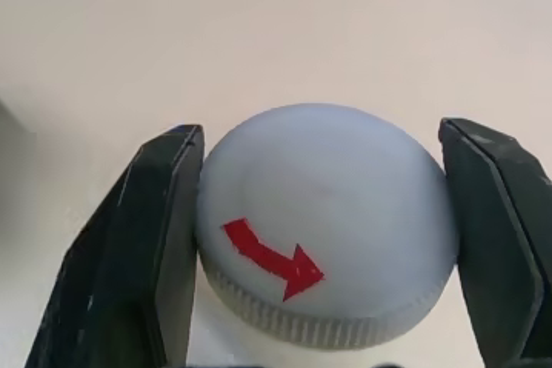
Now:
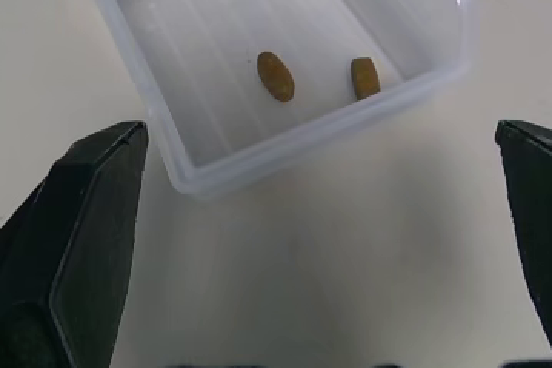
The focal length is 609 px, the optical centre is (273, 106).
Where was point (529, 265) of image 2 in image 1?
on the gripper
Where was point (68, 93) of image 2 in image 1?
out of view
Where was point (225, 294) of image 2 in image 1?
out of view
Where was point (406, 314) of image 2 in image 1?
out of view
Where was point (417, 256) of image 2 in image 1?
out of view
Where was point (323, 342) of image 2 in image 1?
out of view
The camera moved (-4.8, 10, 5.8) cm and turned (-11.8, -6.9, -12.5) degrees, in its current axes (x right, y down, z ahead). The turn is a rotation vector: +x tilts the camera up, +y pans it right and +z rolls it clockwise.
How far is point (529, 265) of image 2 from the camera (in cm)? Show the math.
Same point in image 1: it moves with the camera, so can't triangulate
Depth by eye ≈ 10.7 cm
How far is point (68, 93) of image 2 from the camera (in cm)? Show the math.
Same point in image 1: out of view, so can't triangulate
Depth by eye ≈ 21.4 cm
